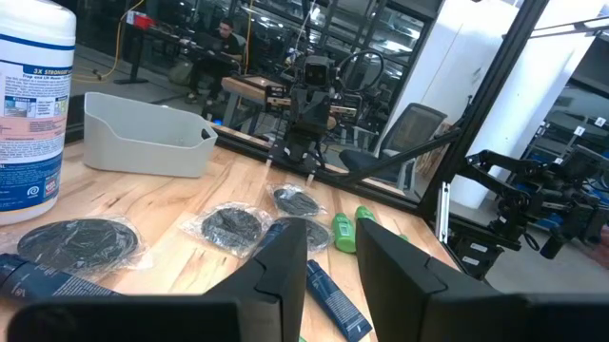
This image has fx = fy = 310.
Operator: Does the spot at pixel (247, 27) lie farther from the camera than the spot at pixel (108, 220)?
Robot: yep
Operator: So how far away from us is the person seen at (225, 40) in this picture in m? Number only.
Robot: 3.86
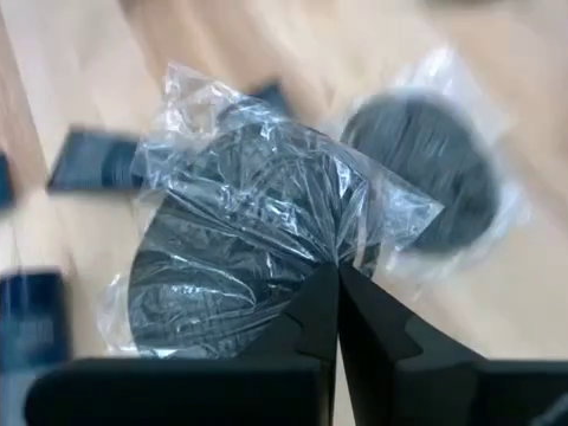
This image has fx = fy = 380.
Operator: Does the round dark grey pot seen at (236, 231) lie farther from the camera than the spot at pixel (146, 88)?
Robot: nope
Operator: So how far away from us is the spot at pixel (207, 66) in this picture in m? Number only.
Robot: 0.26
